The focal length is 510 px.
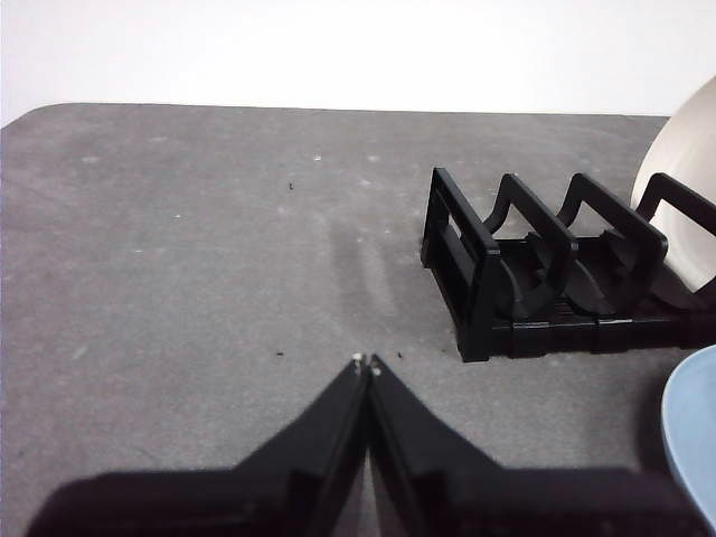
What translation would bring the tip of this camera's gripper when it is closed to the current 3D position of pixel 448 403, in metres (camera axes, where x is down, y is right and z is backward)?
(0.047, 0.045, -0.149)

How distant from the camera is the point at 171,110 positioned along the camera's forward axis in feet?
2.288

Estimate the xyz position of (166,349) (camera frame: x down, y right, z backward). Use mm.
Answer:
(47, -118, -300)

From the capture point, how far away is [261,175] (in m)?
0.528

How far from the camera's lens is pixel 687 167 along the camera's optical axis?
40.9 cm

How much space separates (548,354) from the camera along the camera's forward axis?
0.321 m

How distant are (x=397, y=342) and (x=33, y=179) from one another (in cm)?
39.4

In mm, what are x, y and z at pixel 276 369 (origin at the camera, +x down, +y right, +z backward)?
(58, -51, -292)

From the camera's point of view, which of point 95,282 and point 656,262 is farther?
point 95,282

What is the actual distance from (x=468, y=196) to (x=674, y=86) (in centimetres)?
51.4

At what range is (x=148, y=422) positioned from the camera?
0.256 metres

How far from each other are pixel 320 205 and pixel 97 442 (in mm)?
287

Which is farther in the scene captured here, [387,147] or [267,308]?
[387,147]

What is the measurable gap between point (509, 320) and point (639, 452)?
0.095 metres

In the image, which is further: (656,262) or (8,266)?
(8,266)

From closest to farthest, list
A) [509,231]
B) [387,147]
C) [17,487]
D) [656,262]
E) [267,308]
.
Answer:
[17,487] → [656,262] → [267,308] → [509,231] → [387,147]

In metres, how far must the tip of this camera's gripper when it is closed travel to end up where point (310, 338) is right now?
0.188

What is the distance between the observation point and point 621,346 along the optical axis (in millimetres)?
324

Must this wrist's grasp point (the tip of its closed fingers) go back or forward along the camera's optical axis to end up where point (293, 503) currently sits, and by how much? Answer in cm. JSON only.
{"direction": "back", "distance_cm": 7.5}

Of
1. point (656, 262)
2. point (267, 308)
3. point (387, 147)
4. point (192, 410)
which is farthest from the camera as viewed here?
point (387, 147)

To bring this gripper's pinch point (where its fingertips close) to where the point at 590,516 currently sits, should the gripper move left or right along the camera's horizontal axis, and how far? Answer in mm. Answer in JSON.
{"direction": "right", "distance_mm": 23}

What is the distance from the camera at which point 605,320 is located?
1.038 feet

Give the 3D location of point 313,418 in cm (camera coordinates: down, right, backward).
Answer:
(2.8, -1.0, -9.5)

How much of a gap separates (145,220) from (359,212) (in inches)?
7.25

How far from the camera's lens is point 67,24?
65.7 cm

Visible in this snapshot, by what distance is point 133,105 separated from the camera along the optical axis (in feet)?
2.325

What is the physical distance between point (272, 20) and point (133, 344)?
0.539 m
